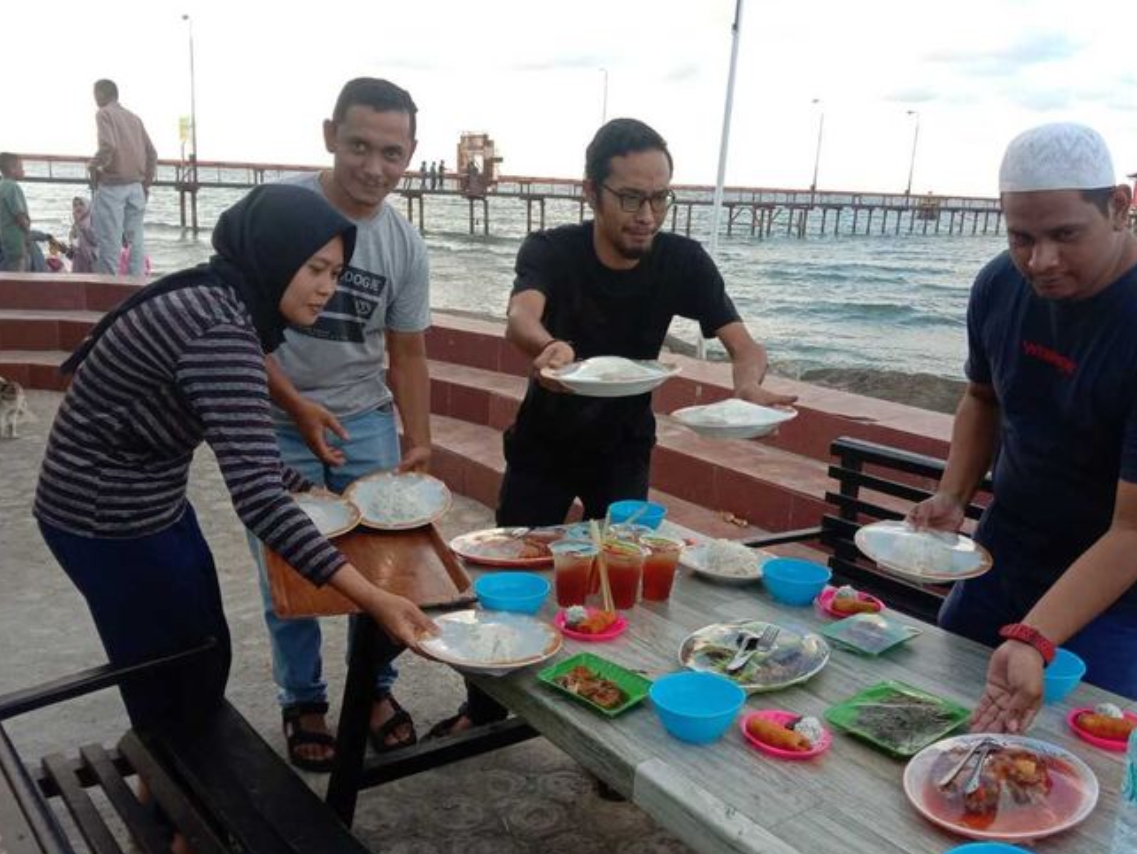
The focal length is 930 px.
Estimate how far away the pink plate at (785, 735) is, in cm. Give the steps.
Opposite edges: (739, 725), (831, 745)
Real size: about 16.9 cm
Size in the image = sqrt((831 - 739)^2 + (745 - 725)^2) = 94 px
Depth = focal length * real size / size in the image = 930 * 16.9 / 94 = 167.2 cm
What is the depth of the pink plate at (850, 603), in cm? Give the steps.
Opposite edges: (814, 604), (884, 604)
Real size: about 17.5 cm
Size in the image = 884 - 814 = 70 px
Depth = focal length * real size / size in the image = 930 * 17.5 / 70 = 232.5 cm
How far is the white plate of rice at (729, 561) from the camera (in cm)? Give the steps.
Opposite edges: (681, 552), (762, 571)
Real size: about 22.2 cm
Size in the image = sqrt((762 - 681)^2 + (571 - 552)^2) = 83 px
Depth = focal length * real size / size in the image = 930 * 22.2 / 83 = 248.7 cm
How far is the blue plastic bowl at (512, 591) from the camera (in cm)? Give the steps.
Opposite edges: (473, 587), (550, 595)
Real size: about 18.3 cm
Size in the image = sqrt((550 - 473)^2 + (595 - 587)^2) = 77 px
Depth = focal length * real size / size in the image = 930 * 18.3 / 77 = 221.0 cm
